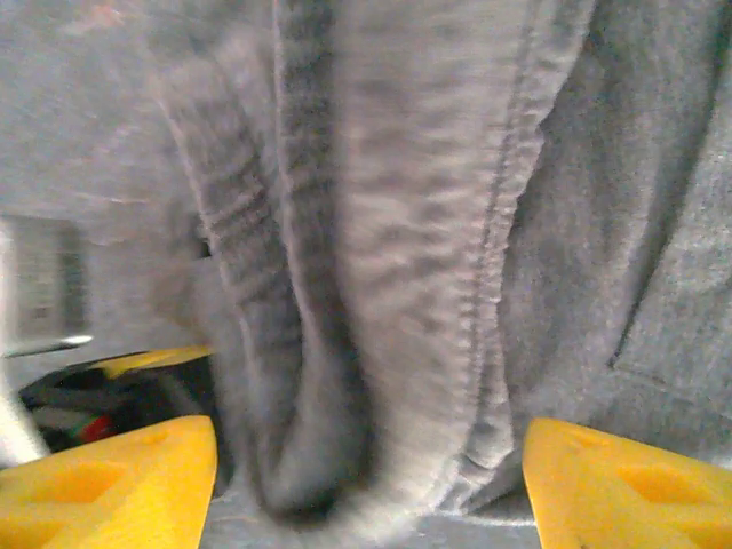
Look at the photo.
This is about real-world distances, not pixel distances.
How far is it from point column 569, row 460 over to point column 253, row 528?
Approx. 10.3 in.
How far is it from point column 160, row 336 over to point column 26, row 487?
Approx. 7.7 in.
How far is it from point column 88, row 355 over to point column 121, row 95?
Approx. 6.1 in.
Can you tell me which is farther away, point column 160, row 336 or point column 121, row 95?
Point column 160, row 336.
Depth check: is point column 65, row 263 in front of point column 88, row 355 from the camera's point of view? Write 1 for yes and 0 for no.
1
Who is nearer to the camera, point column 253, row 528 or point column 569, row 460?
Point column 569, row 460.
